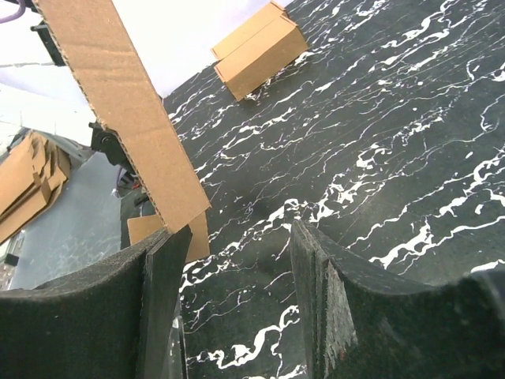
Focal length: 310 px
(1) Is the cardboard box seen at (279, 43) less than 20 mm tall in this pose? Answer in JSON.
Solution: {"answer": false}
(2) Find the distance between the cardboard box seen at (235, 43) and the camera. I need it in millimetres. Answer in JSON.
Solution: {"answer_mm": 696}
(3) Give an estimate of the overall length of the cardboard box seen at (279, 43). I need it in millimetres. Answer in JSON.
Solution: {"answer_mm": 175}
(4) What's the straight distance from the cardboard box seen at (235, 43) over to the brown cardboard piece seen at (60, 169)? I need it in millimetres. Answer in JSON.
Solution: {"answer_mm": 630}
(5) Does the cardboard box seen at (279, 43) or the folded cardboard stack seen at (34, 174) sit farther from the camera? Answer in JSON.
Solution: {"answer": "folded cardboard stack"}
